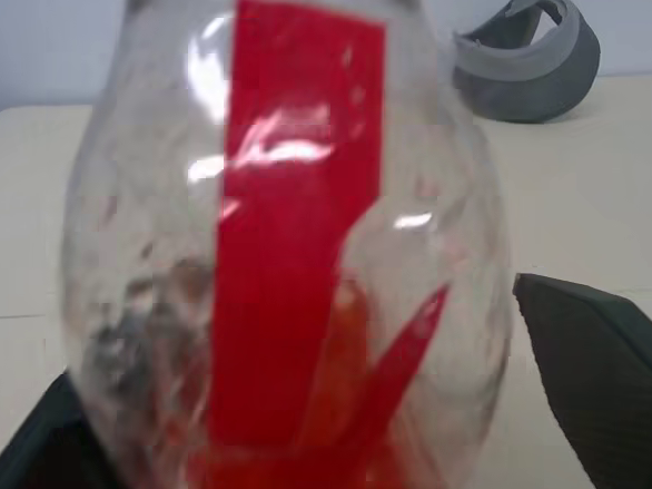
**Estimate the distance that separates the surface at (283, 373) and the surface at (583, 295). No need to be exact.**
about 0.06 meters

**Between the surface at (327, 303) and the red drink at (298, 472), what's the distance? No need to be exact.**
about 0.03 meters

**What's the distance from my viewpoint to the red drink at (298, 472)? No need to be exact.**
about 0.07 meters

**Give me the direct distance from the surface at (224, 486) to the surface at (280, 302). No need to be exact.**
about 0.03 meters

